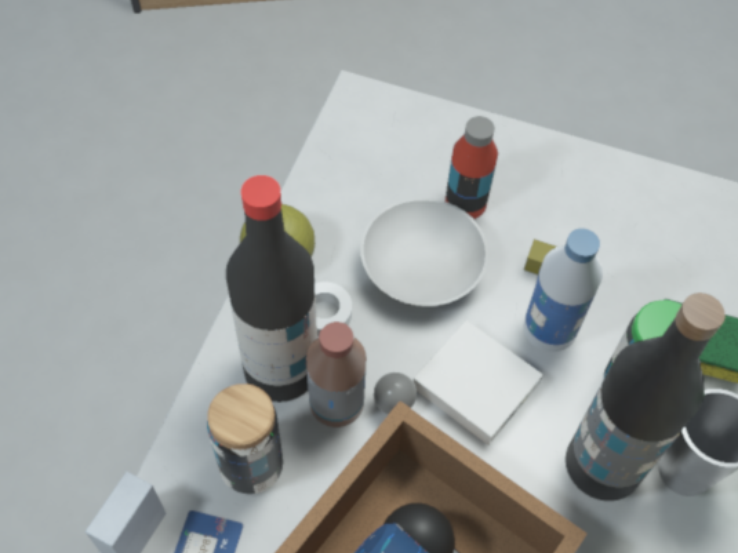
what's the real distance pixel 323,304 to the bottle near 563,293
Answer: 260 mm
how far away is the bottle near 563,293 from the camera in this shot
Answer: 906 mm
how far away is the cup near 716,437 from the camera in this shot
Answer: 911 mm
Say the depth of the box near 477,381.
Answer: 958 mm
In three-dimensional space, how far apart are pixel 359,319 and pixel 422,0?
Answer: 1500 mm
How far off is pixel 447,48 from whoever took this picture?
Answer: 2249 mm
